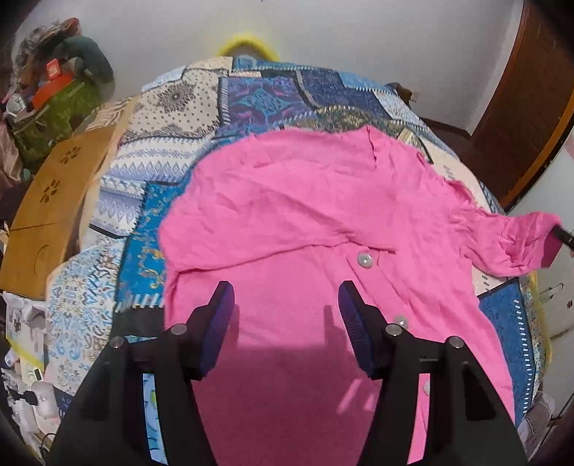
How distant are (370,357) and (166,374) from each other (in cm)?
6.7

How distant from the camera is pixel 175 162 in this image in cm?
36.1

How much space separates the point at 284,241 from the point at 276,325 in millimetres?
69

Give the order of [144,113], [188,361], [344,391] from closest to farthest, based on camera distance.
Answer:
[188,361] < [344,391] < [144,113]

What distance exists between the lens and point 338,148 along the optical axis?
25.0 centimetres

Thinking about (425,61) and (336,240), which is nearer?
(336,240)

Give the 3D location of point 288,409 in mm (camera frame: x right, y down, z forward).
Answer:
(1, 111, 109)

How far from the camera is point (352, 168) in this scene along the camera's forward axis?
234 mm

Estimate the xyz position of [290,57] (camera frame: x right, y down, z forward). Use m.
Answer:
(0.021, -1.028, 1.018)

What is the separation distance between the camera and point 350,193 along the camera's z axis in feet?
0.71

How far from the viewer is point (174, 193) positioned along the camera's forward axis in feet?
1.10

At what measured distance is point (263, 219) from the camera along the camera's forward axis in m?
0.19

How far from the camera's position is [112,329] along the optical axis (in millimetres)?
172

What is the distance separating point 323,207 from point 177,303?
0.15 meters

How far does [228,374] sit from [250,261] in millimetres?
88

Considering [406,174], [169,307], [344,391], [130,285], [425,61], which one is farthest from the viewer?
[425,61]

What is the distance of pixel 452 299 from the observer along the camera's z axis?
6.90 inches

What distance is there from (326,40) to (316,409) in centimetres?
149.5

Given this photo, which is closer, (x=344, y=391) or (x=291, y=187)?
(x=344, y=391)

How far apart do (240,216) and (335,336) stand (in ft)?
0.41

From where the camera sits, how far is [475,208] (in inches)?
9.56

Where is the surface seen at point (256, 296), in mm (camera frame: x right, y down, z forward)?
(-22, 45, 156)

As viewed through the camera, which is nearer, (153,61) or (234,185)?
(234,185)
